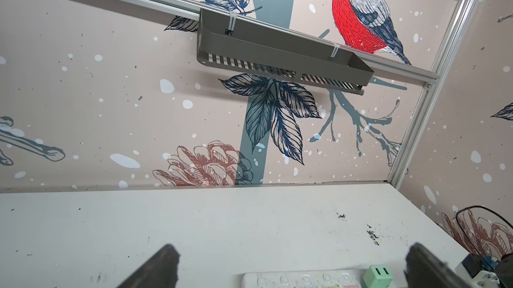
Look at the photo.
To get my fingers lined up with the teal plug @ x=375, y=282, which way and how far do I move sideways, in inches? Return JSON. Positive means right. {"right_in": 6.1}
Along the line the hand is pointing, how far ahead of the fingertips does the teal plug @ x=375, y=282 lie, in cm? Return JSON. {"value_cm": 18.6}
